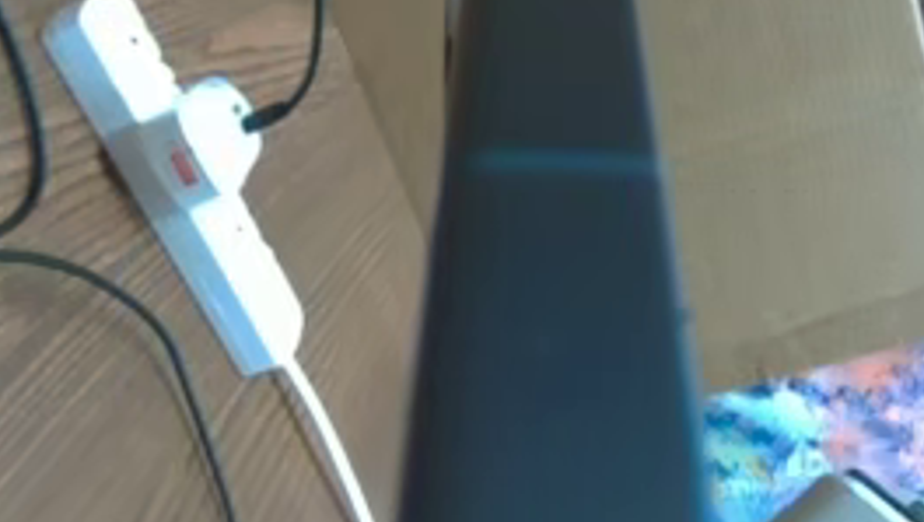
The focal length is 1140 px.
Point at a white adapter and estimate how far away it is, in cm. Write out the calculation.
Position in the image: (183, 148)
Endpoints: (140, 208), (257, 138)
Span in pixels = √((257 - 140)² + (208 - 138)²) = 136 px
True span ≈ 6.7 cm
Distance = focal length · true span / span in pixels = 1140 · 6.7 / 136 = 56.2 cm
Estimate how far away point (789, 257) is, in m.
0.93
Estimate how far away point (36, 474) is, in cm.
44.2
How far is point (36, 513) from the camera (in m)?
0.44
